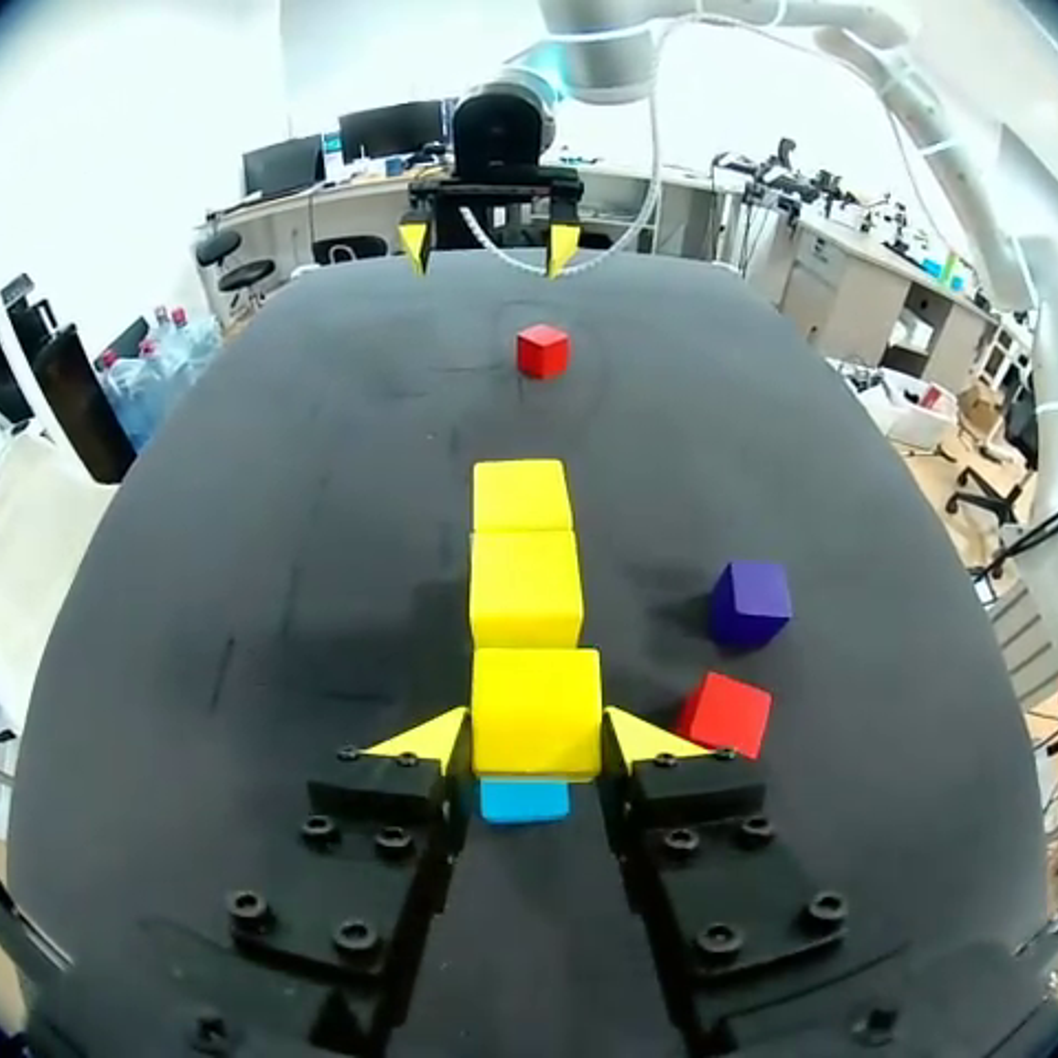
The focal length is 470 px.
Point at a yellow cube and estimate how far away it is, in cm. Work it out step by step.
Pixel: (536, 699)
Opposite edges: (472, 714), (600, 714)
Span in the image = 600 - 472 = 128 px
Real span ≈ 3.1 cm
Distance = focal length · real span / span in the image = 470 · 3.1 / 128 = 11.4 cm
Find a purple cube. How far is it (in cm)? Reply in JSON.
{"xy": [750, 607], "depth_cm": 19.2}
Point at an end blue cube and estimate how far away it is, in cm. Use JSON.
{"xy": [505, 799], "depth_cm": 14.1}
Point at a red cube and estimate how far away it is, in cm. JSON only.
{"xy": [545, 351], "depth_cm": 33.4}
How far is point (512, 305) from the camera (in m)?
0.45
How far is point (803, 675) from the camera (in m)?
0.20
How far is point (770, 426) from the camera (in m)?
0.33
